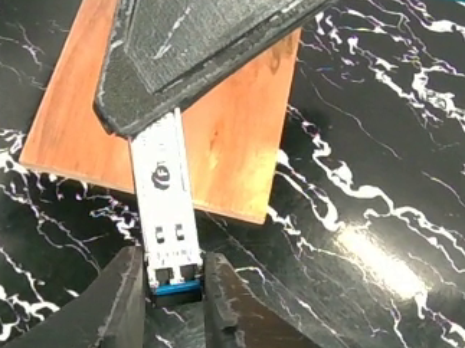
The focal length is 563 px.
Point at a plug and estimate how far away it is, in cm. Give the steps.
Location: (163, 196)
Edge pixels: (154, 123), (179, 297)
Apparent size = √((179 - 154)² + (297 - 123)²) = 176 px
Real size ≈ 4.3 cm
Depth = focal length × real size / apparent size = 563 × 4.3 / 176 = 13.8 cm
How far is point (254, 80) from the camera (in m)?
0.539
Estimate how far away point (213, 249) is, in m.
0.484
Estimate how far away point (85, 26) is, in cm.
55.3
